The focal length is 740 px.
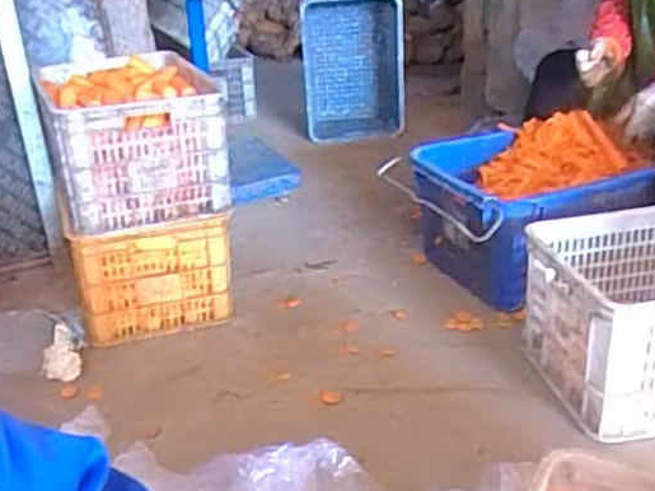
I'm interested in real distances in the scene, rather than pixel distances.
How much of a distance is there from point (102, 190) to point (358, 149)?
53.54 inches

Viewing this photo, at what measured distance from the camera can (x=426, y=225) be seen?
186.5cm

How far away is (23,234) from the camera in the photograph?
6.657 feet

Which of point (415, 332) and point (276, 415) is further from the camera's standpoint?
point (415, 332)

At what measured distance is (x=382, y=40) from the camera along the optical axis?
2880 millimetres

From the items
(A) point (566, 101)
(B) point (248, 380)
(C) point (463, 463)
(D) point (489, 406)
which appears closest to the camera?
(C) point (463, 463)

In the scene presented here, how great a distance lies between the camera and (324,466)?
999 mm

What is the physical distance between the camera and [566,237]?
1.532 m

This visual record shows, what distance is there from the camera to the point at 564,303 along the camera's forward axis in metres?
1.373

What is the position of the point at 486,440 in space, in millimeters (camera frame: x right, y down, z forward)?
(274, 336, 1272)

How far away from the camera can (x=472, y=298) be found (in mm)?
1746

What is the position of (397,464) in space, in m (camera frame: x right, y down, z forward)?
(0.119, 0.375, 1.258)

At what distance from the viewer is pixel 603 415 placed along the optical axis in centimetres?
128.9

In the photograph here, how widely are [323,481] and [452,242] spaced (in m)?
0.872

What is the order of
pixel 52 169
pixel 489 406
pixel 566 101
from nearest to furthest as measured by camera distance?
1. pixel 489 406
2. pixel 52 169
3. pixel 566 101

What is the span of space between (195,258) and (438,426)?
65.1 centimetres

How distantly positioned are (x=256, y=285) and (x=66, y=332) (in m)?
0.498

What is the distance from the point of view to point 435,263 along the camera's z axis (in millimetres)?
1843

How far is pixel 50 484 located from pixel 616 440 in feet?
3.842

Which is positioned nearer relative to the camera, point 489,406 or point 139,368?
point 489,406

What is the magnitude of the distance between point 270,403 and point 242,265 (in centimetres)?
60.4

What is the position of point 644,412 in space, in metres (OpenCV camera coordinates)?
(0.559, 0.295, 1.308)

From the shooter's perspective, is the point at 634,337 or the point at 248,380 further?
the point at 248,380
